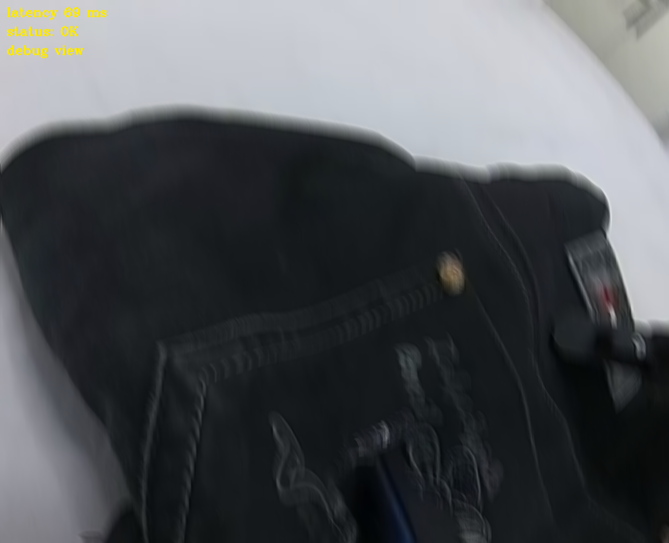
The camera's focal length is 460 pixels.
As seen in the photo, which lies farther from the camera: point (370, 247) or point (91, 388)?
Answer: Point (370, 247)
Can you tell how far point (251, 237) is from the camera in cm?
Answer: 12.9 cm
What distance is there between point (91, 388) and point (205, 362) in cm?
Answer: 2.9 cm
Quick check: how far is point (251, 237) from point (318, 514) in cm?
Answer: 7.6 cm
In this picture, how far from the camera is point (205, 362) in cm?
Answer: 9.8 cm
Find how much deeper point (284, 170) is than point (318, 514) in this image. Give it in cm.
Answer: 5.6 cm
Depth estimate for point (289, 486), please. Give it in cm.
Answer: 9.3 cm
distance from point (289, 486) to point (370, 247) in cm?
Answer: 8.2 cm
